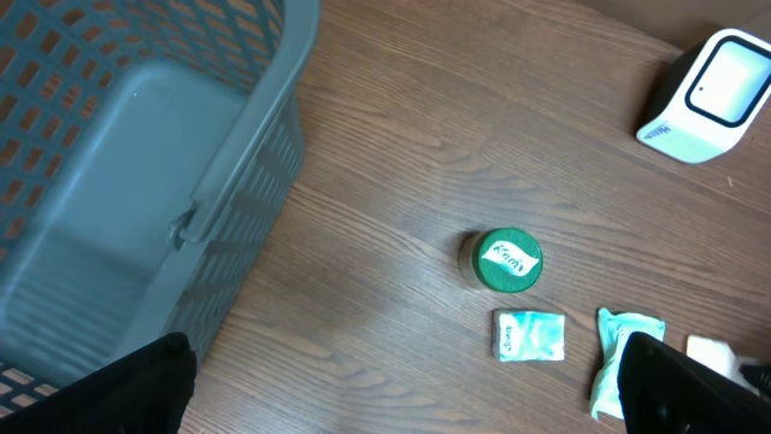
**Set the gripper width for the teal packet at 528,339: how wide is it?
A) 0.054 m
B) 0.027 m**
A)

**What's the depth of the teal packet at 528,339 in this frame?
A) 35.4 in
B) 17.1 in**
B)

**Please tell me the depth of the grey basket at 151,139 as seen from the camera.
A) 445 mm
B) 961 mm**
A)

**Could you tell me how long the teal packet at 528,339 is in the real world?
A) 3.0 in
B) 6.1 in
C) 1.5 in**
A)

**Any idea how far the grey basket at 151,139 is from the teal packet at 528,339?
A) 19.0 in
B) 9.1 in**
A)

